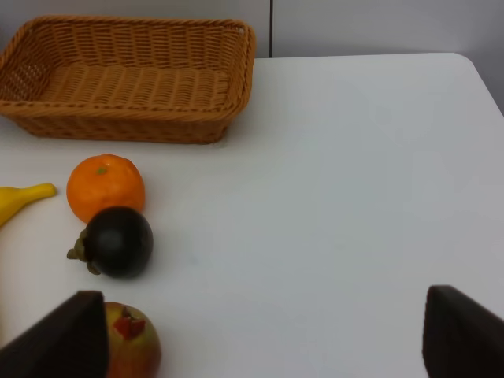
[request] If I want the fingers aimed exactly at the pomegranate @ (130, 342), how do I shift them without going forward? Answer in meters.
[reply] 0.085 metres to the left and 0.142 metres down, roughly.
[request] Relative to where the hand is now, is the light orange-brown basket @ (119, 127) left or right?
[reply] Left, no doubt.
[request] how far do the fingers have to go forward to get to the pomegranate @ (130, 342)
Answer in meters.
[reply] The pomegranate @ (130, 342): 0.159 metres.
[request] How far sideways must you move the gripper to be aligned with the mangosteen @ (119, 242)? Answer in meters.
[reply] 0.112 metres to the left, approximately.
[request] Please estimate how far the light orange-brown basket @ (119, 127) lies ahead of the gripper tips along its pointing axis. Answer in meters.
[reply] 0.410 metres ahead.
